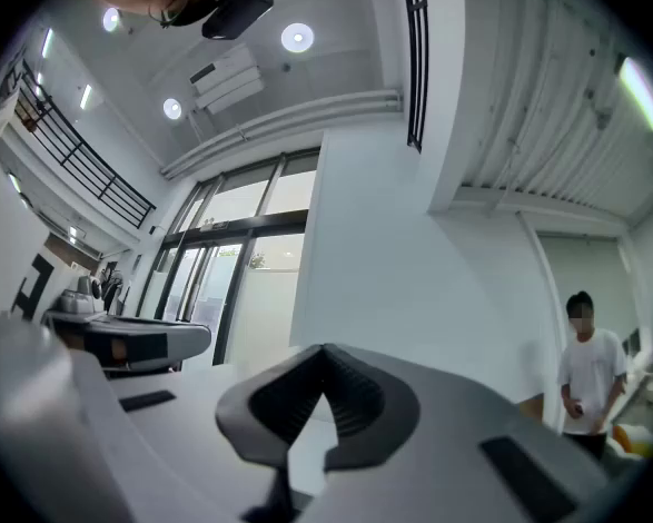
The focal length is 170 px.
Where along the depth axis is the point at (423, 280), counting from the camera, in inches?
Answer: approx. 46.2 inches
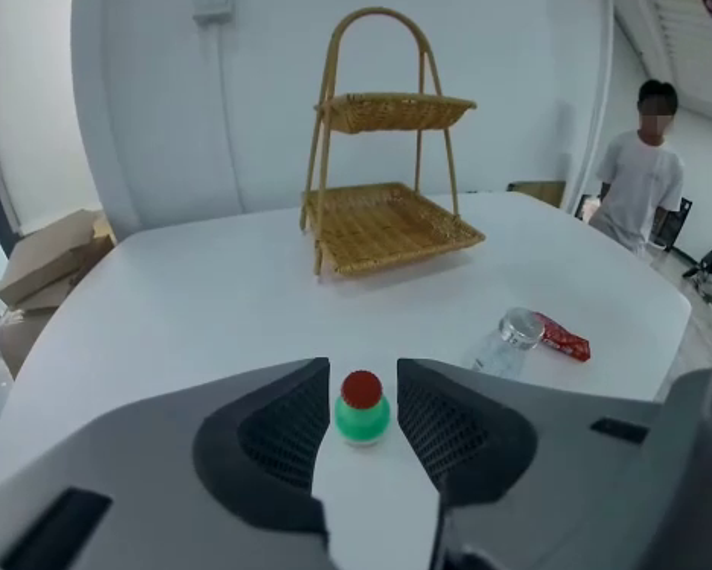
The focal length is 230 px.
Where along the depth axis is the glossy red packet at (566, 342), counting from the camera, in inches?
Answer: approx. 7.8 inches
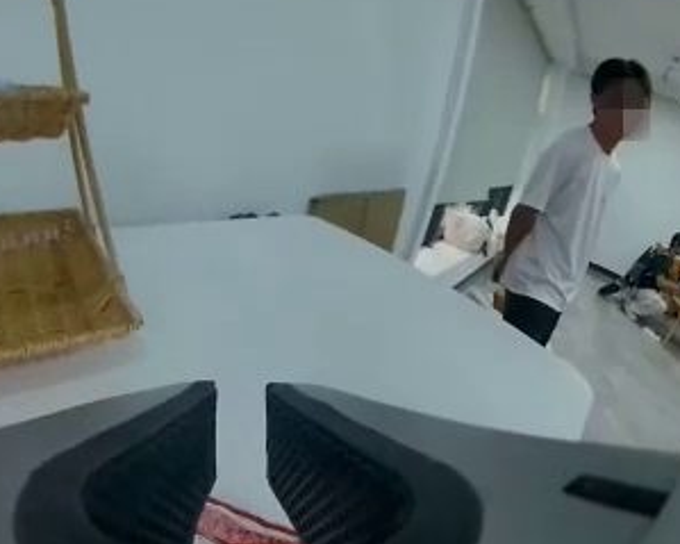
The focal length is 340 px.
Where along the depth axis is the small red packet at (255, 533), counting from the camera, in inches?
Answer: approx. 6.9 inches
